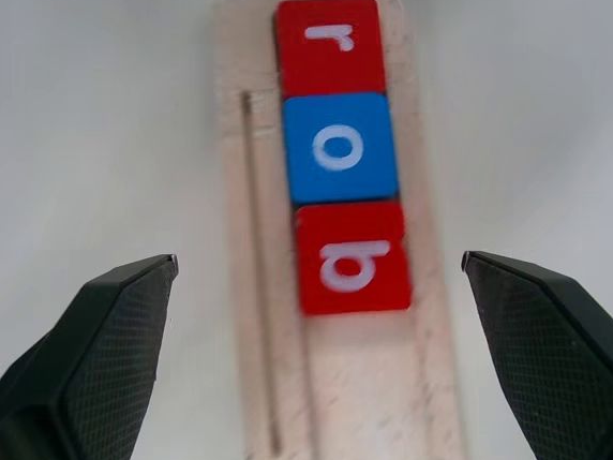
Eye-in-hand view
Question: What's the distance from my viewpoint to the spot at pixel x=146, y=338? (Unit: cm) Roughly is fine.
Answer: Around 8cm.

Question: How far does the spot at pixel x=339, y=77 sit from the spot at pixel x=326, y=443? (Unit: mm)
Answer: I get 107mm.

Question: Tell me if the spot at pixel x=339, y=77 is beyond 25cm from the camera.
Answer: no

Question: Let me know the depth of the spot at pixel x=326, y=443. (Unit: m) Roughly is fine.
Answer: Roughly 0.12m from the viewpoint.

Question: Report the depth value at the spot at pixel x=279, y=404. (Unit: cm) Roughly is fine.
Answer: 12cm.

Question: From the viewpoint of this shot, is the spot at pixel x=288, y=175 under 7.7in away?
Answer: yes

